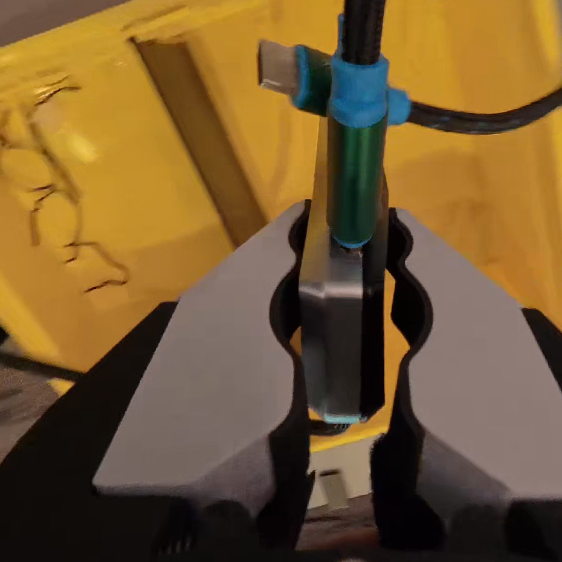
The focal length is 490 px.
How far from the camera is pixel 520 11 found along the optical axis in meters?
0.158

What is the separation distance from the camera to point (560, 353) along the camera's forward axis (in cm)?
7.8

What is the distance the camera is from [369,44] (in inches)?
2.84

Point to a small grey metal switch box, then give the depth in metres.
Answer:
(332, 331), 0.096 metres

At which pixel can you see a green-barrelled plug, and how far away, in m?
(354, 180), 0.086 m

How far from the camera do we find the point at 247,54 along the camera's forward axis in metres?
0.255

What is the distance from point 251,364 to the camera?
83mm
